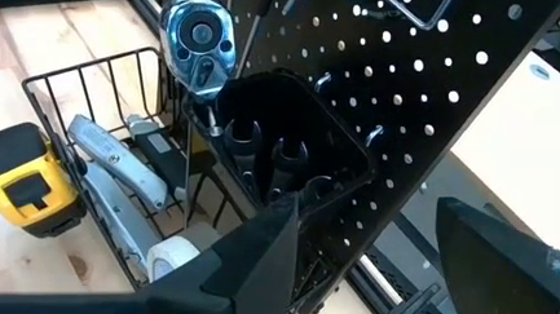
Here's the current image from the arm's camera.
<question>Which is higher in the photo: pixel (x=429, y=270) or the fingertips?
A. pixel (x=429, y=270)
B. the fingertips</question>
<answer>B.</answer>
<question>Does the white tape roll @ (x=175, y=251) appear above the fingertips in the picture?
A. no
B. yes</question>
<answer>A.</answer>
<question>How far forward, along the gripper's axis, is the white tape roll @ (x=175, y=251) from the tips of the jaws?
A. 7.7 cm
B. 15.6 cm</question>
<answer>B.</answer>
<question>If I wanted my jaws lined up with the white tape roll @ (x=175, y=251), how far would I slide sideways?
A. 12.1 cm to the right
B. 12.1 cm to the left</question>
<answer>B.</answer>
